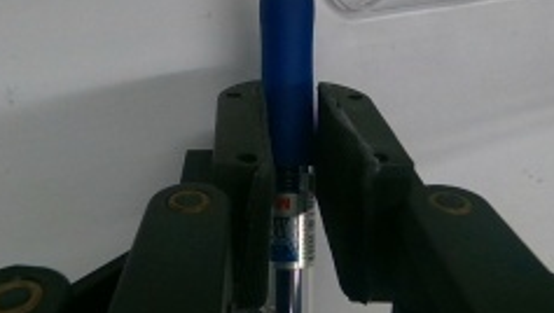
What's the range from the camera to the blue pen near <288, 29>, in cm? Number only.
9.5
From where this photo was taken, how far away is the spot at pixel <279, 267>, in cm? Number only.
9.4
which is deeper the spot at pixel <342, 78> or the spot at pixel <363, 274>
spot at pixel <342, 78>
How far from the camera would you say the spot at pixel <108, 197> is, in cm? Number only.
10.7
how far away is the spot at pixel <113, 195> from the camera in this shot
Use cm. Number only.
10.7
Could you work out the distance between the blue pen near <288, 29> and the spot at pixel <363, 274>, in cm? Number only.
4.6
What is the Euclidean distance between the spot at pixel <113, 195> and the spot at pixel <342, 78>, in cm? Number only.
6.3
